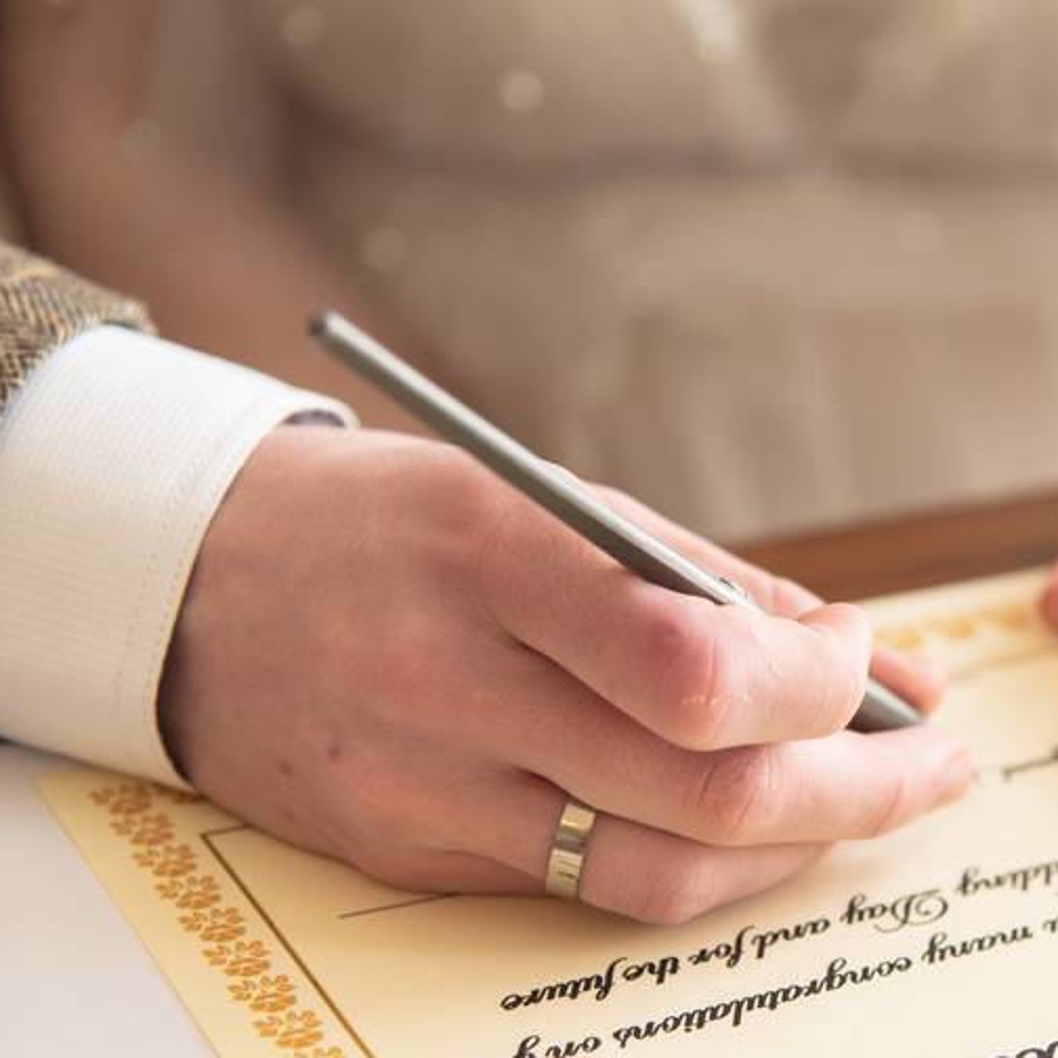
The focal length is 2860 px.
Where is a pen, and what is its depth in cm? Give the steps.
Pixel: (561, 494)
Opposite edges: (313, 322), (910, 725)
Apparent size = sqrt((910 - 313)^2 + (725 - 322)^2) = 720 px
True size ≈ 12.5 cm
Distance = focal length * true size / apparent size = 2860 * 12.5 / 720 = 49.7 cm
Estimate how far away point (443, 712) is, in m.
0.526
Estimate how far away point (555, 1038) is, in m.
0.502
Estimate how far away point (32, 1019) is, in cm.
50.4
